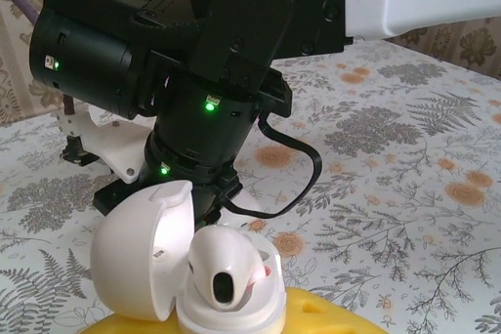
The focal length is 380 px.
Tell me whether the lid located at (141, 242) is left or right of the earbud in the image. Left
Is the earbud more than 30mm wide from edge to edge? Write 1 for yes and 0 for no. 0
